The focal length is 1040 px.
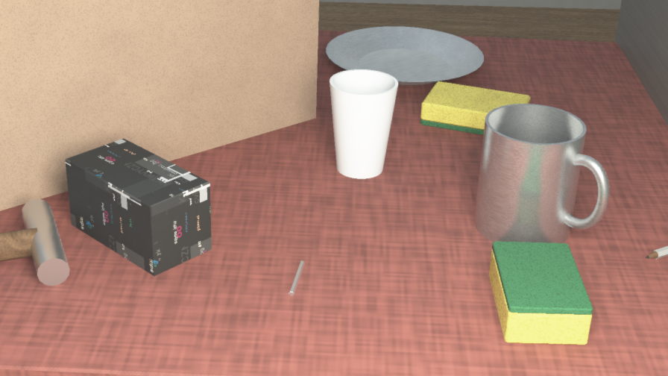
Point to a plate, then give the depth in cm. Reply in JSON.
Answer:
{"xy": [406, 54], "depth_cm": 139.6}

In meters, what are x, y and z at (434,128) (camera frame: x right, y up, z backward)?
(0.115, 0.068, -1.194)

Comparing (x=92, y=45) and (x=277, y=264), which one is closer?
(x=277, y=264)

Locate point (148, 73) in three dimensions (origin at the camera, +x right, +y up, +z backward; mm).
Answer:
(-185, 114, -1041)

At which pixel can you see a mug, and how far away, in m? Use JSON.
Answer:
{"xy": [534, 175], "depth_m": 0.925}

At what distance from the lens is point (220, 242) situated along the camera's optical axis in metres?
0.96

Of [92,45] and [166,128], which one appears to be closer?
[92,45]

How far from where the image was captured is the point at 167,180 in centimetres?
91.1

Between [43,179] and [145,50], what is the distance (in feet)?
0.52

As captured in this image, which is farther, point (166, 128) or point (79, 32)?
point (166, 128)

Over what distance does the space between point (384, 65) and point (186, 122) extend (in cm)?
35.5

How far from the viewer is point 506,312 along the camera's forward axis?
0.83 m

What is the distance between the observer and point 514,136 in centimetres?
100.2

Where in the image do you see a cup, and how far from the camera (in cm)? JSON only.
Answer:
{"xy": [361, 120], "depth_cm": 103.9}

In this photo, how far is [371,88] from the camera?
1.09 metres

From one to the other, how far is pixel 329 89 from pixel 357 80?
0.20 meters

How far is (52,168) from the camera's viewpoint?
39.87 inches

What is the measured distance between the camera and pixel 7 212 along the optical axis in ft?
3.25

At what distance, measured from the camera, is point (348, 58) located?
135.8cm

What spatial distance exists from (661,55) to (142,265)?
2.300 feet
